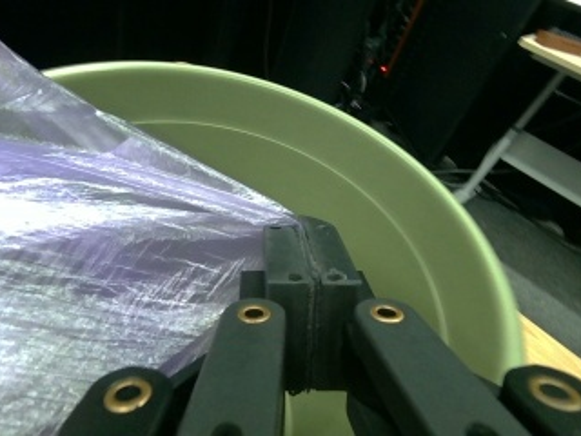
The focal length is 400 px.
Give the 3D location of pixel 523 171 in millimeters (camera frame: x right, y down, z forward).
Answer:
(1006, -201, 1779)

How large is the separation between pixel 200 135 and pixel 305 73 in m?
1.47

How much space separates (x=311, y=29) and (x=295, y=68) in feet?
0.52

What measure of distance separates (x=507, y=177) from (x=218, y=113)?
205.3 centimetres

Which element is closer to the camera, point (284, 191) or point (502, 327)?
point (502, 327)

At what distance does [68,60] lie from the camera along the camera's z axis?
4.309 ft

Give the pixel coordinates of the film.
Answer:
(33,246)

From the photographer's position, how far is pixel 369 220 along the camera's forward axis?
0.739 feet

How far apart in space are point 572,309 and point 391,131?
110.9cm

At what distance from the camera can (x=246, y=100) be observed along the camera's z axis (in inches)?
8.90

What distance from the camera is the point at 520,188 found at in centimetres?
196.2

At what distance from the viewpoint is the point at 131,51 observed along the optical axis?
56.63 inches

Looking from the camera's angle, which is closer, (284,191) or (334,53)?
(284,191)

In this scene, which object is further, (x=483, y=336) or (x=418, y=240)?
(x=418, y=240)

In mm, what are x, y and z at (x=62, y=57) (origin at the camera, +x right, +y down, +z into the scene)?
(-785, -554, 1297)

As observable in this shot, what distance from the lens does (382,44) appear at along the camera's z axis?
1.88m

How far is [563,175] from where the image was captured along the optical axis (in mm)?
1706

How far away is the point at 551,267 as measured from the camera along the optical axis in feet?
5.71
